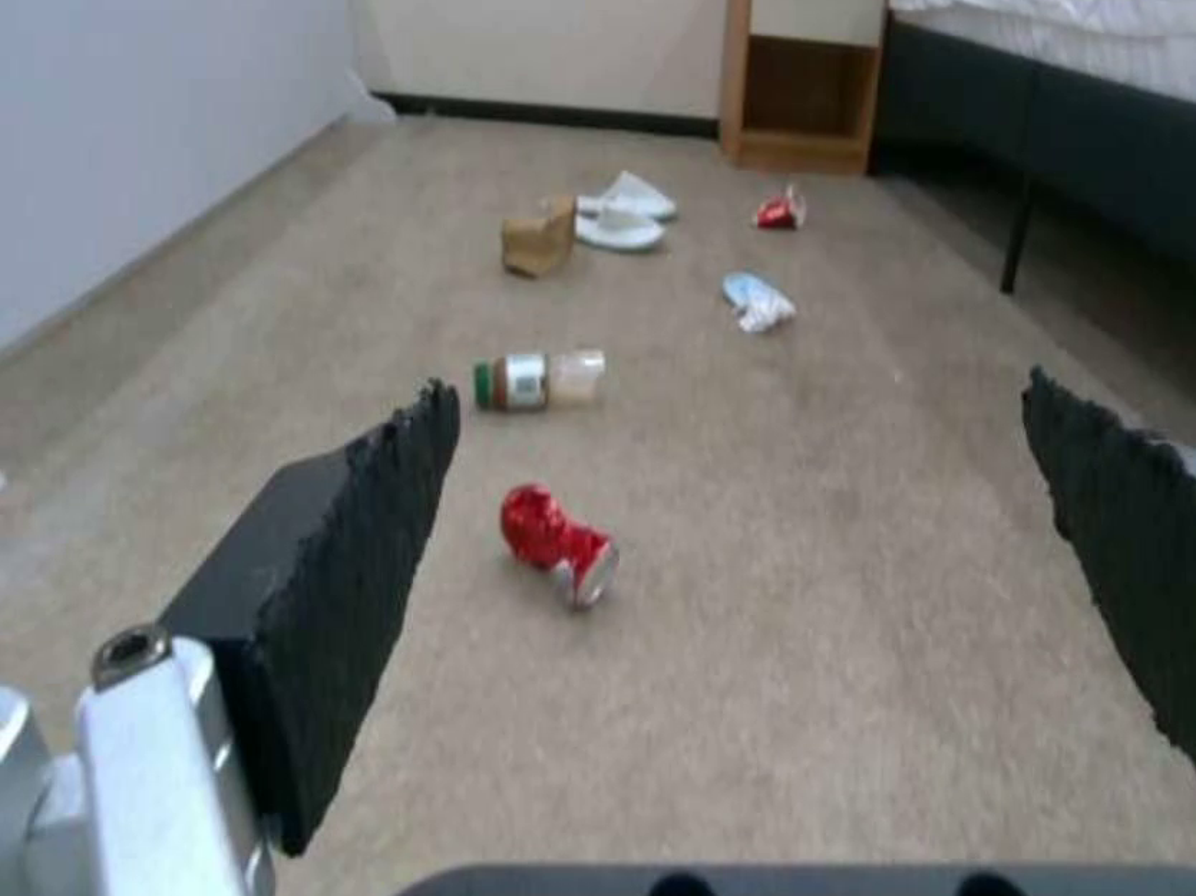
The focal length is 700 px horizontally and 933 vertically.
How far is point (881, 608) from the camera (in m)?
0.678
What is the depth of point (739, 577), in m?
0.699
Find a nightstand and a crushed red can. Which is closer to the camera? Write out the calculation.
Nightstand: at (805, 12), depth ≈ 186.8 cm
Crushed red can: at (567, 549), depth ≈ 63.7 cm
Compare the depths: 63.7 < 186.8
Answer: crushed red can
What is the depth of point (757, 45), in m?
2.120
